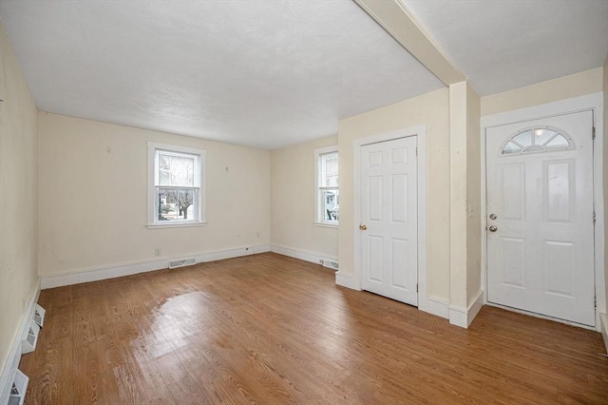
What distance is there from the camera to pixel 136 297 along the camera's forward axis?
341 cm

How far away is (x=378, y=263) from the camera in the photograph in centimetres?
350

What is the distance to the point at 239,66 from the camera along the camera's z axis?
2434mm

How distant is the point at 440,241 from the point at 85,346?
367 centimetres

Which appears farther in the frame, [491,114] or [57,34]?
[491,114]

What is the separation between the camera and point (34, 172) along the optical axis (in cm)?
331

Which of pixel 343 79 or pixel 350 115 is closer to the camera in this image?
pixel 343 79

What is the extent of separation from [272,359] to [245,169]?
459 centimetres

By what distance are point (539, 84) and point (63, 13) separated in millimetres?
4311

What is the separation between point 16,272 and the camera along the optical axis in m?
2.23

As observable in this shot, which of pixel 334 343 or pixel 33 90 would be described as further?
pixel 33 90

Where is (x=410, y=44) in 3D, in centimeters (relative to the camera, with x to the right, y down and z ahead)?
(84, -125, 201)

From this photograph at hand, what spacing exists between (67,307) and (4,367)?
62.1 inches

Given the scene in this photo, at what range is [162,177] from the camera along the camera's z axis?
488 centimetres

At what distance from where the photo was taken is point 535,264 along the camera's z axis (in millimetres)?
2840

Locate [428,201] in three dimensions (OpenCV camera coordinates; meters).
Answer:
(1.48, -0.02, 3.02)

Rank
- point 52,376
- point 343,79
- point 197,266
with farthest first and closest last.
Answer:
point 197,266, point 343,79, point 52,376

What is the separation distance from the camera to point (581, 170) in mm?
2592

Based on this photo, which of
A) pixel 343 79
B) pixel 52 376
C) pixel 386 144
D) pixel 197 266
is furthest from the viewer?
pixel 197 266

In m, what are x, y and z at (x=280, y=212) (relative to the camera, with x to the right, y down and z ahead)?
(-0.57, 0.24, 6.22)

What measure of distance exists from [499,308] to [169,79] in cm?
456

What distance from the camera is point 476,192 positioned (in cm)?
301

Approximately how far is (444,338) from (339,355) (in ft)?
3.46
